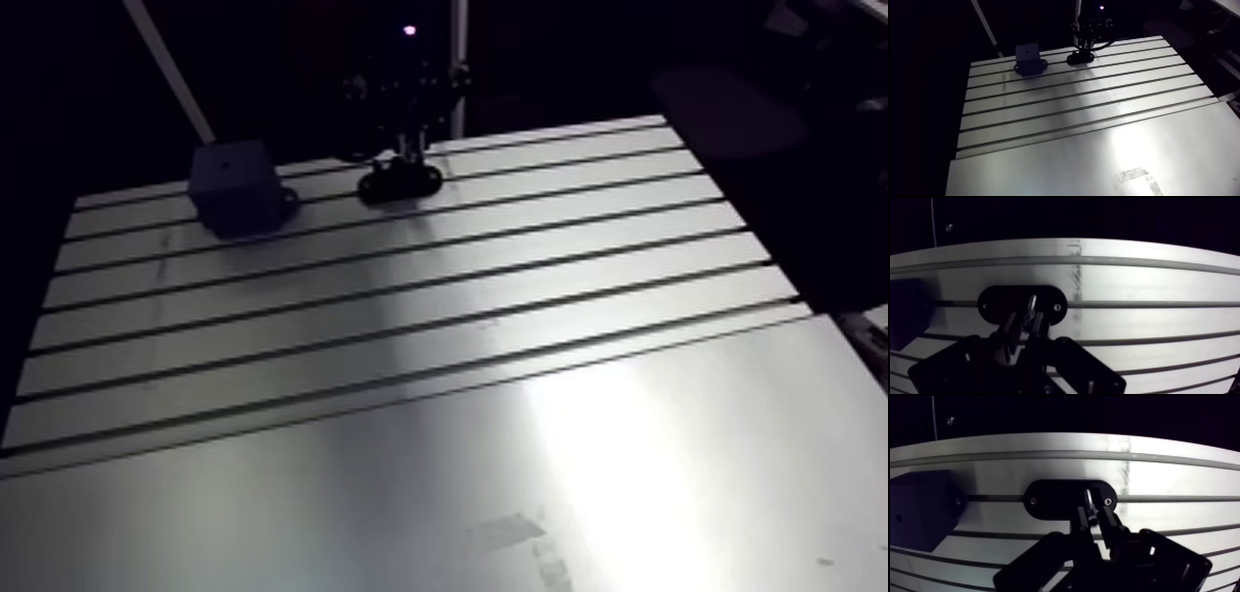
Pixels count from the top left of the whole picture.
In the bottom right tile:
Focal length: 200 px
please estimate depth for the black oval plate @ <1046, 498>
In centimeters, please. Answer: 21.4
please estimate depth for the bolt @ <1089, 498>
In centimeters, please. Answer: 19.3
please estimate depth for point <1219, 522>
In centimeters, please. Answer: 23.7
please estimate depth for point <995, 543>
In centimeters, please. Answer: 24.8
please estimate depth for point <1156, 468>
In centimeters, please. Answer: 21.5
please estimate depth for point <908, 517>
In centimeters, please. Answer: 16.2
